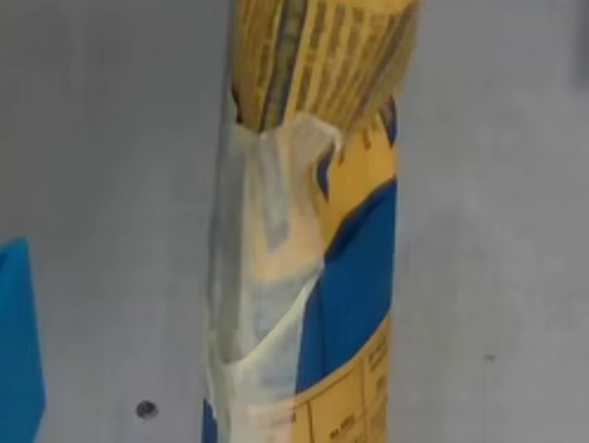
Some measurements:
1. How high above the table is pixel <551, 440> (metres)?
0.000
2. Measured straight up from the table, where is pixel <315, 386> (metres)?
0.033
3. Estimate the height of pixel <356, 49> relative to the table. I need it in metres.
0.036
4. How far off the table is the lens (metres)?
0.223
